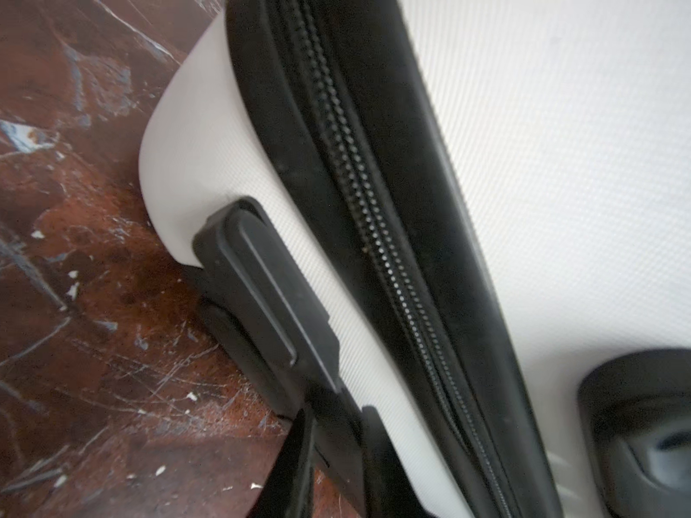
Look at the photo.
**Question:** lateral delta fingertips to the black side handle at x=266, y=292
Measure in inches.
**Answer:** 0.7 inches to the left

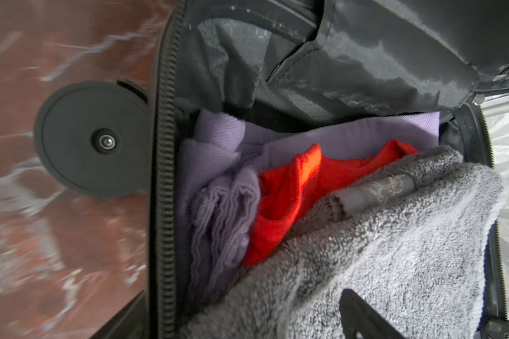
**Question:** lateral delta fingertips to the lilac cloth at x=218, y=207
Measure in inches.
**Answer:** 0.5 inches to the left

